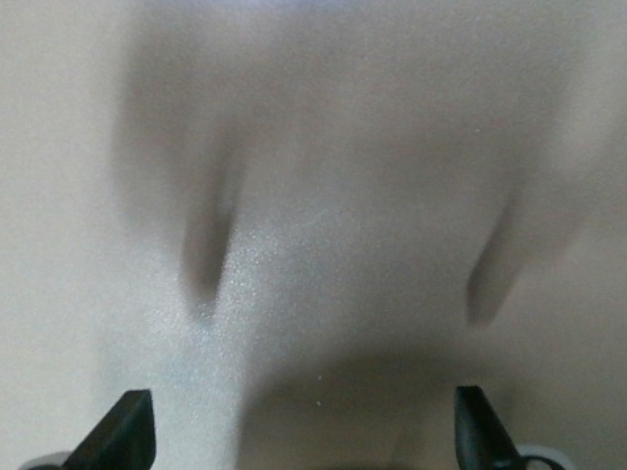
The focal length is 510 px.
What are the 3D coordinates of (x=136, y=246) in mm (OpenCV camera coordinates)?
(-55, 4, 163)

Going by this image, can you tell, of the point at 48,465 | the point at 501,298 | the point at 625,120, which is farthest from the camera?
the point at 501,298

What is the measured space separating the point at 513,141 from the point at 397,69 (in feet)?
0.130

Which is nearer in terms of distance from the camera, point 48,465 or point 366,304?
point 48,465

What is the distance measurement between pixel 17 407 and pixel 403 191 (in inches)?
6.42

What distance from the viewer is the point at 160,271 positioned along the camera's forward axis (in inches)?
6.58

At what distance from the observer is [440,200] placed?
15.1 cm

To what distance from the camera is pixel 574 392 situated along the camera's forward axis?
0.595 ft

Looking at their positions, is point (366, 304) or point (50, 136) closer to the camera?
point (50, 136)

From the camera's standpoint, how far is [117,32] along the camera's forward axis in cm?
13.4

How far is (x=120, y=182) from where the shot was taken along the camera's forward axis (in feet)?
0.505

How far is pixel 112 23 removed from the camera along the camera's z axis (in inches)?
5.26

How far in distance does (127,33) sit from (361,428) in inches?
6.08

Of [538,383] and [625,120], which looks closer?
[625,120]

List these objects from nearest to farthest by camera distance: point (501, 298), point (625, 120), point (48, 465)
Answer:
point (48, 465)
point (625, 120)
point (501, 298)

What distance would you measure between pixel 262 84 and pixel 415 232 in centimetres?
6.3

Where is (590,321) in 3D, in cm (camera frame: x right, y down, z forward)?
(9.3, 2.9, 16.7)

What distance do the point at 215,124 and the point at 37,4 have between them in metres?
0.054

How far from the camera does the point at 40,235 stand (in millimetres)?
163

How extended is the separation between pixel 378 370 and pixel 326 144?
84 mm

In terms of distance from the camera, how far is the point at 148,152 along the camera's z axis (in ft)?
0.489

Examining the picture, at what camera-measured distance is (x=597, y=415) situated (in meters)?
0.185

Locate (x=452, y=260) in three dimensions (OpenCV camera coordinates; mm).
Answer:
(44, 8, 160)
